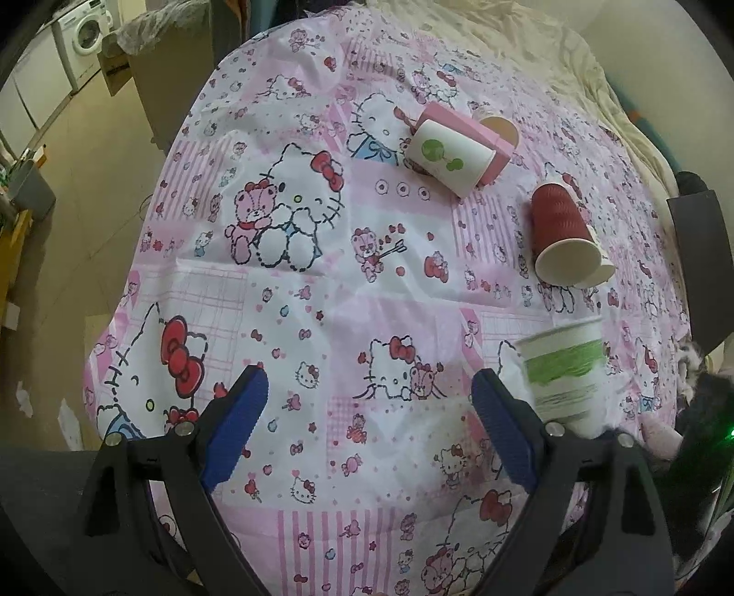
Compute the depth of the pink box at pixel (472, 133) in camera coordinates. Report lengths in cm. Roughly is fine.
The distance from the camera to the pink box at pixel (472, 133) is 28cm.
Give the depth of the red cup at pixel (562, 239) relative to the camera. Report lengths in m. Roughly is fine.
The estimated depth of the red cup at pixel (562, 239) from the camera is 0.25m.
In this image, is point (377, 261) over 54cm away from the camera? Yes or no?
no
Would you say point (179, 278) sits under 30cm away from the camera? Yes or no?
yes
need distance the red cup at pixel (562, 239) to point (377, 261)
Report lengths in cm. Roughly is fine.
From the red cup at pixel (562, 239) to point (377, 261) it is 20cm.
